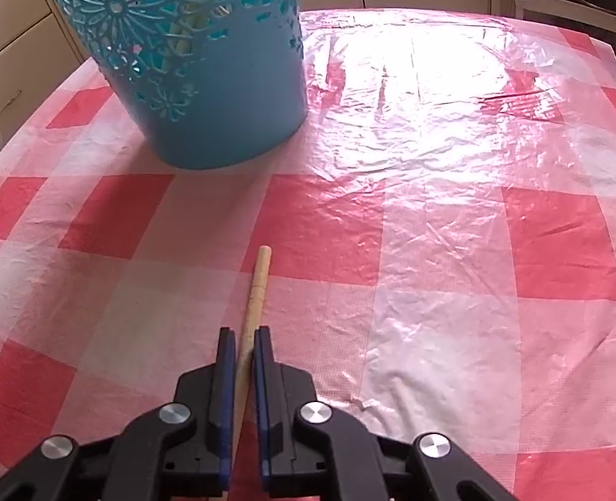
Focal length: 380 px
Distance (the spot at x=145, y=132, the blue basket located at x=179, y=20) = 79 millimeters
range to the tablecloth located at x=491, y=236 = 143 millimeters
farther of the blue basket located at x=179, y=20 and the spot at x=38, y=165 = the spot at x=38, y=165
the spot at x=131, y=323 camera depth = 140 millimeters
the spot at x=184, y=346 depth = 132 millimeters
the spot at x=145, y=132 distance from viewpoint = 183 millimeters
